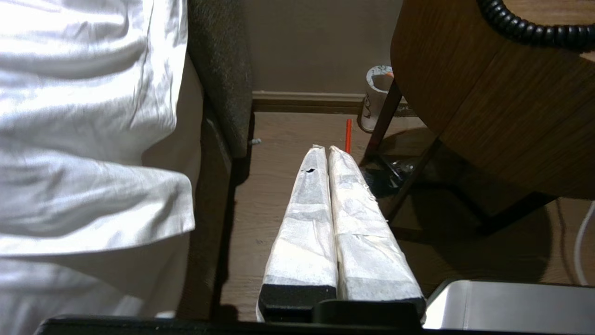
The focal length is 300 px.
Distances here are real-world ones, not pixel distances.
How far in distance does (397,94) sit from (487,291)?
1.286ft

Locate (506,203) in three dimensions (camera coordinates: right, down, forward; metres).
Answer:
(0.597, 0.085, 0.855)

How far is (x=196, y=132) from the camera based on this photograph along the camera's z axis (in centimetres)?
48.0

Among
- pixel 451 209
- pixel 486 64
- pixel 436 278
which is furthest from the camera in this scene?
pixel 451 209

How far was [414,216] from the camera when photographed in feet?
2.66

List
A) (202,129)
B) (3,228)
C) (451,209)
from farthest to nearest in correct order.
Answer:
(451,209) > (202,129) > (3,228)

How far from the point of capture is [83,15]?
0.779ft

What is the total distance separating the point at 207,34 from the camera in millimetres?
423

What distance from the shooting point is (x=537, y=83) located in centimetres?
24.1

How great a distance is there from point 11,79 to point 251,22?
1.983 feet

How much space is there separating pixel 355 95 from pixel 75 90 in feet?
2.57

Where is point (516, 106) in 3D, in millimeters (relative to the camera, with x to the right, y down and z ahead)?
(195, -60, 266)

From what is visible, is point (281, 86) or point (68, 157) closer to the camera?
point (68, 157)

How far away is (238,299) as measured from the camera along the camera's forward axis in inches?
27.41

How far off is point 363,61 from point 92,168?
0.73 metres

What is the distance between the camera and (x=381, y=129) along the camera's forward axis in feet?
2.42

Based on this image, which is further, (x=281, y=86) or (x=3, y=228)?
(x=281, y=86)

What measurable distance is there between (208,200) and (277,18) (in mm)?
450

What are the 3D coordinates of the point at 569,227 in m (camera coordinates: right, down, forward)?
(0.714, 0.143, 0.785)

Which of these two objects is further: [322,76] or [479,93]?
[322,76]

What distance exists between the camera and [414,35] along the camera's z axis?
0.35m

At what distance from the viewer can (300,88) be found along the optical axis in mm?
888

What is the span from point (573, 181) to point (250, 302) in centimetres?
62.4
